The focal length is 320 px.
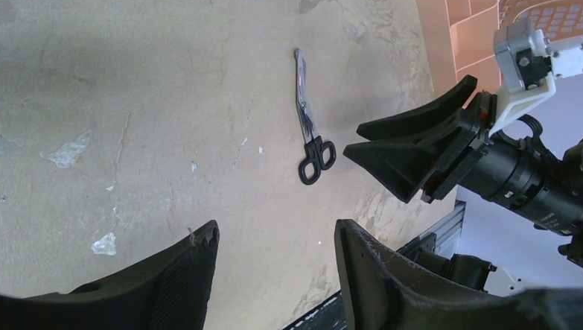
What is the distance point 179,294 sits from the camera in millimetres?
97

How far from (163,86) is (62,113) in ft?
0.218

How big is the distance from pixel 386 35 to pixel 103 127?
0.366 metres

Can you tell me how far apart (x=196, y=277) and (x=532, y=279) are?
0.910 m

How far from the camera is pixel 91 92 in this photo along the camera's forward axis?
0.677ft

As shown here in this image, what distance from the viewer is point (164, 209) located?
0.839 ft

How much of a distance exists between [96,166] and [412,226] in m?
0.561

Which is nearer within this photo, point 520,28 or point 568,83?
point 520,28

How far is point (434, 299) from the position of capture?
65 mm

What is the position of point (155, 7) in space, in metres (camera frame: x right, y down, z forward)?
(-0.094, -0.108, 0.224)

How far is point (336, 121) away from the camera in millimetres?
391

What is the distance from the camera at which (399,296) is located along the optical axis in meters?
0.076

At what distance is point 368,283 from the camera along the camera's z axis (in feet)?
0.338

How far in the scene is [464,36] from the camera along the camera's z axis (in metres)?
0.518

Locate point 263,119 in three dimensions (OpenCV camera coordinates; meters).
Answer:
(-0.026, -0.043, 0.310)

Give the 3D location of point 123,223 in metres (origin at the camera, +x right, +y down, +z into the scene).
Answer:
(-0.123, 0.043, 0.235)

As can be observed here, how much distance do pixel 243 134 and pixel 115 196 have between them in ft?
0.383

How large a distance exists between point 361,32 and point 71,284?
38.1cm

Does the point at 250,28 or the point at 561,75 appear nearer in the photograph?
the point at 561,75

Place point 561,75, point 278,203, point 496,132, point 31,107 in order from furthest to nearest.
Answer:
point 278,203, point 496,132, point 561,75, point 31,107

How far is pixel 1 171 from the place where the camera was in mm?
183

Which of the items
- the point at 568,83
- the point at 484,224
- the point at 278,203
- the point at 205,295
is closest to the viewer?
the point at 205,295

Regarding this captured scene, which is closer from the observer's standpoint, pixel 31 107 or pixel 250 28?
pixel 31 107
